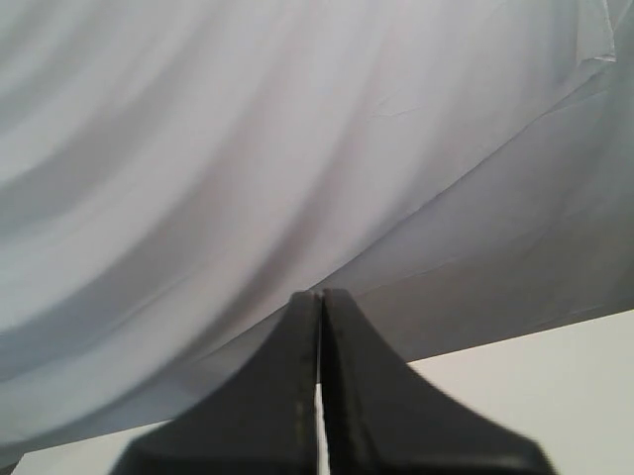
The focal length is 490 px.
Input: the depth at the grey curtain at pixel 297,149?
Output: about 100.6cm
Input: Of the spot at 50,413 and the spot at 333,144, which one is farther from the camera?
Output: the spot at 50,413
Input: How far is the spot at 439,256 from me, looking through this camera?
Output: about 119.2cm
